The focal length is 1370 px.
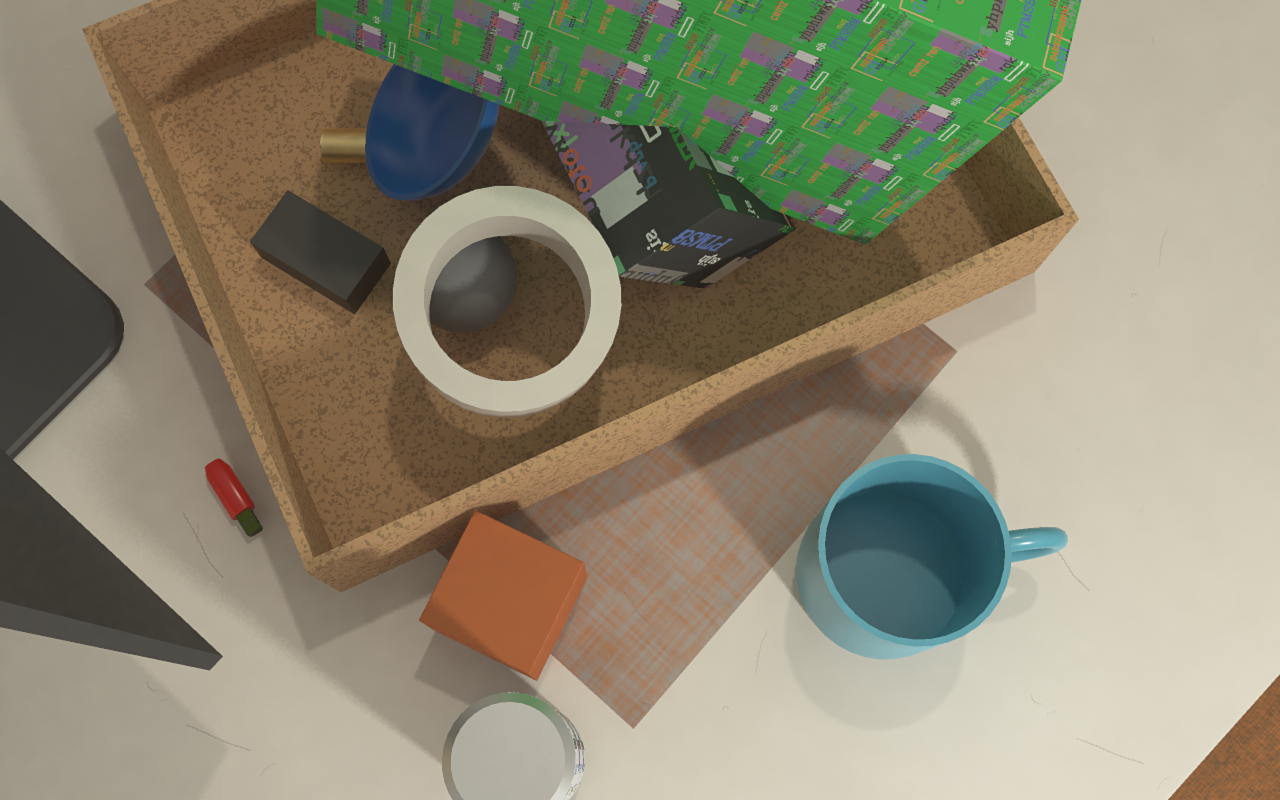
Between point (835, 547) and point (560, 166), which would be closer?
point (835, 547)

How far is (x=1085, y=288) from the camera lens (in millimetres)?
734

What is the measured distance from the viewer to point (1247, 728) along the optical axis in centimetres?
145.3

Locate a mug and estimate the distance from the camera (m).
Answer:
[910, 557], 0.692 m

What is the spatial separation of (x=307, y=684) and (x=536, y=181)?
288mm

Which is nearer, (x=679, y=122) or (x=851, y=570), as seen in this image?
(x=679, y=122)

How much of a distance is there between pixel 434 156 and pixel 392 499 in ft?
0.59

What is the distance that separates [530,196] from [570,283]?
0.344ft

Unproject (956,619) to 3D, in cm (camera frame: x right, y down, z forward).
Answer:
(15.3, 10.6, 66.4)

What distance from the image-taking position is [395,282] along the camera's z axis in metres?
0.62

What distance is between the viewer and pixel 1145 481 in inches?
27.85

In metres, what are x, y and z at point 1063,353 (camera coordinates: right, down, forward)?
(0.223, -0.025, 0.724)

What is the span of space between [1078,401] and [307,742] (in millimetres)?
428

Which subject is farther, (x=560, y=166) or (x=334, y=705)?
(x=560, y=166)

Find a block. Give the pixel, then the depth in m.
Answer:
(321, 252), 0.706 m

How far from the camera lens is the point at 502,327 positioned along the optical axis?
72.2 centimetres

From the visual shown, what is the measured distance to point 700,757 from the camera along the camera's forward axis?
67.1 centimetres

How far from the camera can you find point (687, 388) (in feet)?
2.10

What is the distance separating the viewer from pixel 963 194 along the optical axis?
0.74 metres
